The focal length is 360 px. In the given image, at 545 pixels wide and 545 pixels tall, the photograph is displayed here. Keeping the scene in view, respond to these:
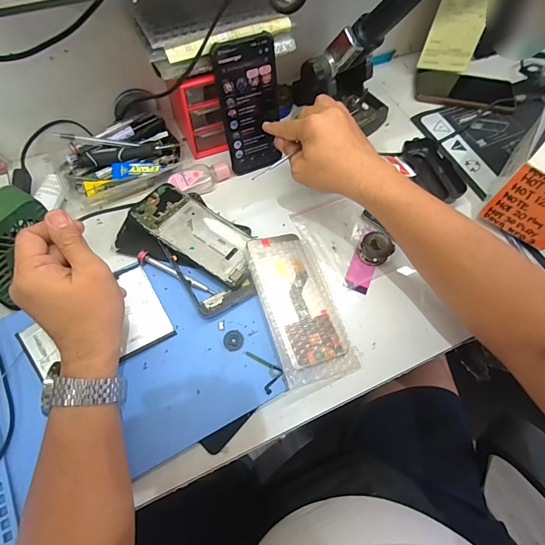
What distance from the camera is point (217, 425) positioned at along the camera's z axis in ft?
1.186

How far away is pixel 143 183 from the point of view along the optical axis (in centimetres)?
48.5

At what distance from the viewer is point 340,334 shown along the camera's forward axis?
408mm

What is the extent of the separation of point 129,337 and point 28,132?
0.329 metres

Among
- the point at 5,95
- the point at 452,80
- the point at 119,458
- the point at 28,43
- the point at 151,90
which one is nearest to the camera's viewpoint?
the point at 119,458

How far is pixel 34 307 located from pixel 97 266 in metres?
0.057

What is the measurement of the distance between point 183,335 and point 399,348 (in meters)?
0.247

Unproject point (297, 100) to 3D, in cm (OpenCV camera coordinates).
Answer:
(4.0, -27.6, 56.9)

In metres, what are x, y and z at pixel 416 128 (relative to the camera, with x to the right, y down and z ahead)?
(0.229, -0.229, 0.567)

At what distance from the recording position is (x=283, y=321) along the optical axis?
0.394 meters

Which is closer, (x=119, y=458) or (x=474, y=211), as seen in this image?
(x=119, y=458)

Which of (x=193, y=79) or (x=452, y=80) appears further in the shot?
(x=452, y=80)

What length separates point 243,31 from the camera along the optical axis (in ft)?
1.333

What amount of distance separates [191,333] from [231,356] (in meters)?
0.054

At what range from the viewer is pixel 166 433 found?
0.352 metres

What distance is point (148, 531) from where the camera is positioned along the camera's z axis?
0.484 metres

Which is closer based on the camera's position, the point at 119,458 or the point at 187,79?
the point at 119,458

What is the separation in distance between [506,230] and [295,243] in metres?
0.281

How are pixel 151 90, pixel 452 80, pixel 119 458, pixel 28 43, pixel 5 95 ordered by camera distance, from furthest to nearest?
pixel 452 80 > pixel 151 90 > pixel 5 95 > pixel 28 43 > pixel 119 458

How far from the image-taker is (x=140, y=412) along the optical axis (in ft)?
1.172

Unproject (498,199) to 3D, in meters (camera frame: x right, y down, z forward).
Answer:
(0.285, -0.092, 0.450)

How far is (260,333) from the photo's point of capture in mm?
402

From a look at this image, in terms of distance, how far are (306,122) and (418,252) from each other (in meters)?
0.186
